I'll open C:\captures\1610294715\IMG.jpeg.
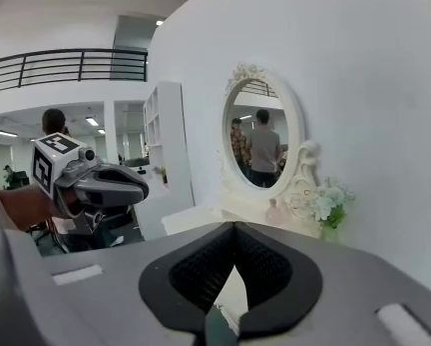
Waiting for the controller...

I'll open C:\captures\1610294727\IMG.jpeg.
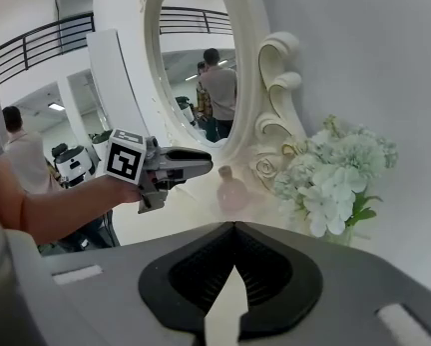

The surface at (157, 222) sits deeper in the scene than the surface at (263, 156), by 25 centimetres.
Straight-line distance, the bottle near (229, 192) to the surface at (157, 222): 34 centimetres.
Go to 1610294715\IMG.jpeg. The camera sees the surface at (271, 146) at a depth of 68 centimetres.
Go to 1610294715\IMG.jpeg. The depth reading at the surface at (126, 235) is 217 centimetres.
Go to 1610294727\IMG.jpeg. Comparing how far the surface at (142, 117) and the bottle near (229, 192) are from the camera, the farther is the surface at (142, 117).
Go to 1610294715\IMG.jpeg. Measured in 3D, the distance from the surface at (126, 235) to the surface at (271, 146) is 247 centimetres.
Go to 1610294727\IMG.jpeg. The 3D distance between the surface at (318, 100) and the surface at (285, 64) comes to 8 centimetres.
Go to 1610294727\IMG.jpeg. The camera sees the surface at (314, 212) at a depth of 14 centimetres.
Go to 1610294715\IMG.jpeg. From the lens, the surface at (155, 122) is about 158 centimetres away.
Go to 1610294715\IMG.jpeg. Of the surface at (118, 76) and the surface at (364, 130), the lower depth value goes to the surface at (364, 130).
